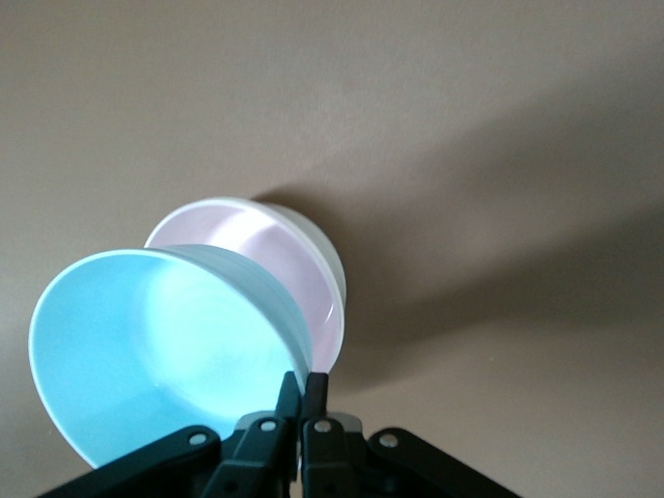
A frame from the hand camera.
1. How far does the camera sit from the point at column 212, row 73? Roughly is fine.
Approx. 23 centimetres
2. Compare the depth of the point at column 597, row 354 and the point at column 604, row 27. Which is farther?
The point at column 597, row 354
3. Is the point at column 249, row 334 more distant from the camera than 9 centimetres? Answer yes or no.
Yes
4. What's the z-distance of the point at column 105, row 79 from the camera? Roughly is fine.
Approx. 26 centimetres
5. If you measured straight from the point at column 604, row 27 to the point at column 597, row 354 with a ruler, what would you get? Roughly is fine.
Approx. 16 centimetres
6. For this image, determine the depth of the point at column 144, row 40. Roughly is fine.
Approx. 24 centimetres
